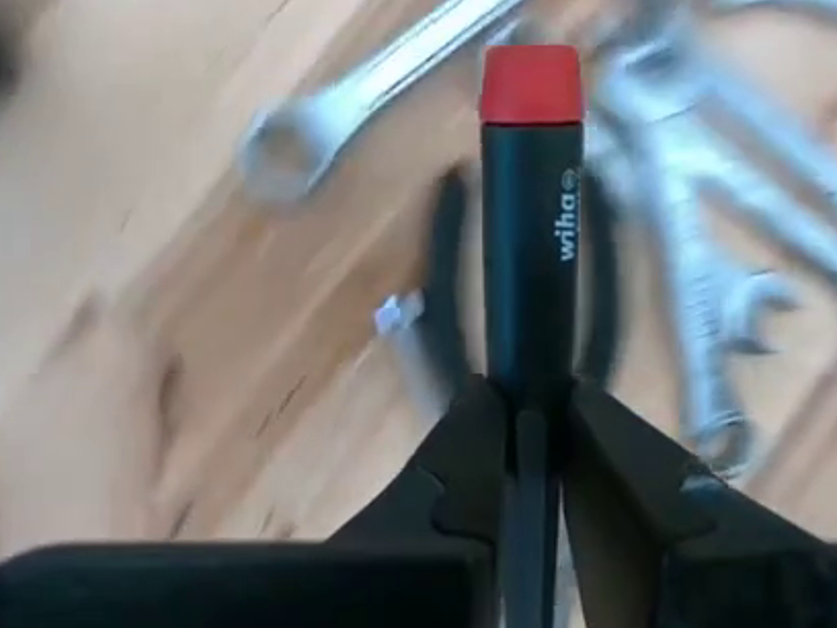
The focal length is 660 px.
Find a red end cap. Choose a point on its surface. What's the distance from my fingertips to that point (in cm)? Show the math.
Where the fingertips would meet: at (532, 400), depth: about 10.9 cm
Red end cap: at (532, 95), depth: about 8.1 cm
Forward = object depth - fingertip depth = 8.1 - 10.9 = -2.8 cm
Right of the fingertips: about -0.3 cm
Down from the fingertips: about -4.2 cm
Total distance = sqrt(forward^2 + right^2 + down^2) = sqrt((-2.8)^2 + (-0.3)^2 + (-4.2)^2) = 5.1 cm
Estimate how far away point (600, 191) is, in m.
0.176
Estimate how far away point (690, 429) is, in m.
0.190
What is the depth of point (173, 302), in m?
0.152
